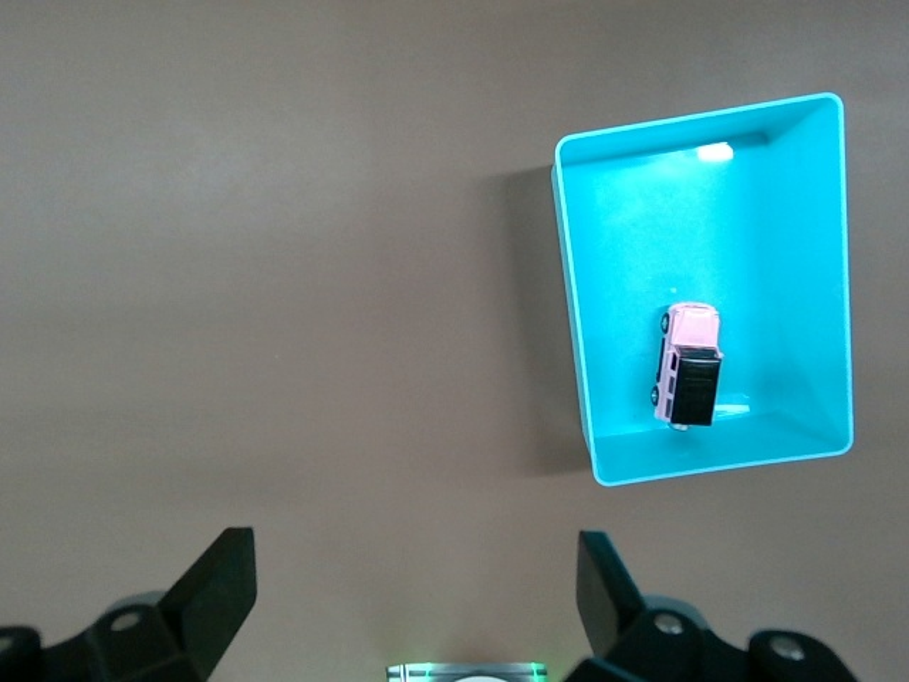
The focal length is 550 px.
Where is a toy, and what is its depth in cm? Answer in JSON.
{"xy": [683, 397], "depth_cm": 54.9}
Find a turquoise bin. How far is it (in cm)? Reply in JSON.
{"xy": [715, 206], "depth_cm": 56.1}
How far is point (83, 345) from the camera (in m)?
0.61
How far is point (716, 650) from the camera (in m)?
0.10
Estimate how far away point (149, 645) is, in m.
0.10
